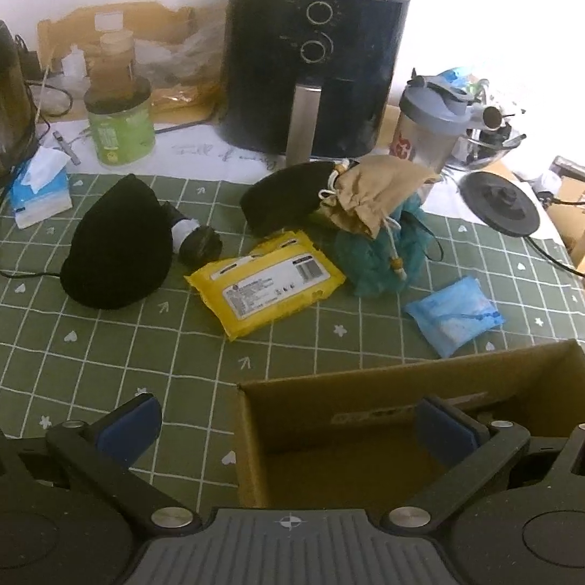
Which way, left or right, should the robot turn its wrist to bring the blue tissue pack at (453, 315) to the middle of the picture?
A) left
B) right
B
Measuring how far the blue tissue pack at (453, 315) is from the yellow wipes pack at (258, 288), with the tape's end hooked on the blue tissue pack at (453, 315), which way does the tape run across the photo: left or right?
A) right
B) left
B
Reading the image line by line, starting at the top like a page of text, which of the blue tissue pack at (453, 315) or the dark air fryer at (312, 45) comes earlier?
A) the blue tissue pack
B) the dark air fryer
B
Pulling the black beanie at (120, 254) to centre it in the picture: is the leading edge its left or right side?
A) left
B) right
B
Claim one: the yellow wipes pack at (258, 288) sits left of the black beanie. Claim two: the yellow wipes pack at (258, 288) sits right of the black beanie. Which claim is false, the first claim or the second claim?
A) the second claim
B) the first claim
B
